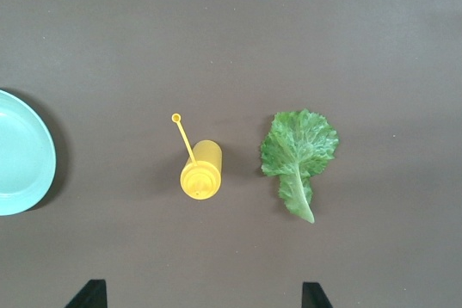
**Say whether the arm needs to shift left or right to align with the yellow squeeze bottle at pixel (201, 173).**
left

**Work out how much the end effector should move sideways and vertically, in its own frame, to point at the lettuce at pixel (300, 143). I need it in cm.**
12.2 centimetres to the right and 5.8 centimetres up

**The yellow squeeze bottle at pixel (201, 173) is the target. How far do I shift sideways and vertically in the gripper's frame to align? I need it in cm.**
1.8 centimetres to the left and 2.9 centimetres up

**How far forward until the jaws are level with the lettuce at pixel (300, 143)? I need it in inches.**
13.7 inches

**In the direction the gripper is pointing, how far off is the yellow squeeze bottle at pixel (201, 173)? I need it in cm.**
21.5 centimetres

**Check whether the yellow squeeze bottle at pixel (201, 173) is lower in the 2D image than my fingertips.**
no

